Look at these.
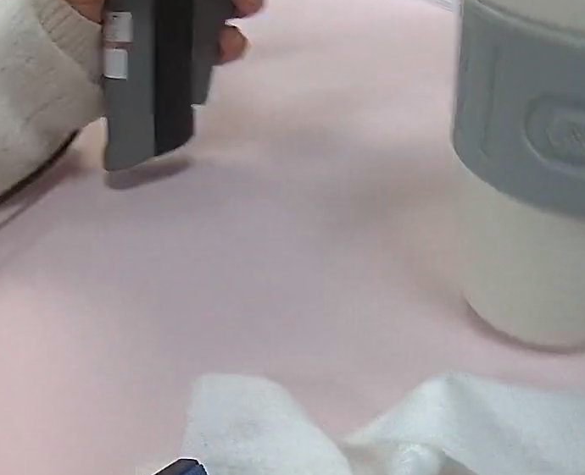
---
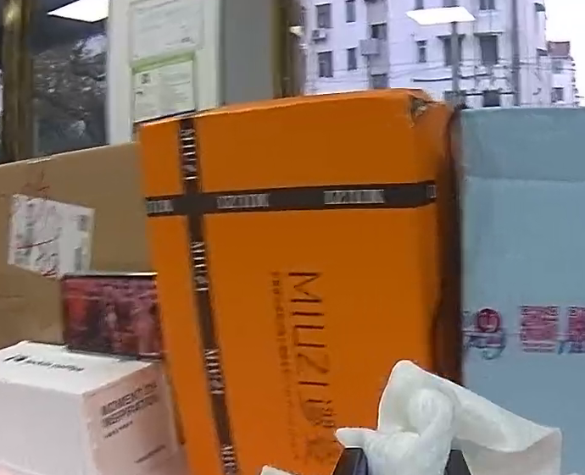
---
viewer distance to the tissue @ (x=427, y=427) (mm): 119
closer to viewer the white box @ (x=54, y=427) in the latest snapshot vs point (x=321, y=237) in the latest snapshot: point (x=321, y=237) in the latest snapshot
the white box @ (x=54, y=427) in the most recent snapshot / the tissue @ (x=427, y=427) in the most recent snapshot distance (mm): 447
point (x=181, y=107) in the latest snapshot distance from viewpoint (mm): 2041
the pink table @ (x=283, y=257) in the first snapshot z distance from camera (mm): 249
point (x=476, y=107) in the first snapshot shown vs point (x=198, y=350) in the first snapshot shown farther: point (x=198, y=350) in the first snapshot shown
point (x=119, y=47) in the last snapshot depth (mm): 2138
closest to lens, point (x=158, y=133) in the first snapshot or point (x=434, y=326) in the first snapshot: point (x=434, y=326) in the first snapshot
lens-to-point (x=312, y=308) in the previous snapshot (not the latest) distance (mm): 224
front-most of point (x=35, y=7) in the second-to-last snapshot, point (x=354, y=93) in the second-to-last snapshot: point (x=35, y=7) in the second-to-last snapshot
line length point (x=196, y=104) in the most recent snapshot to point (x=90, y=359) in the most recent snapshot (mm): 1549
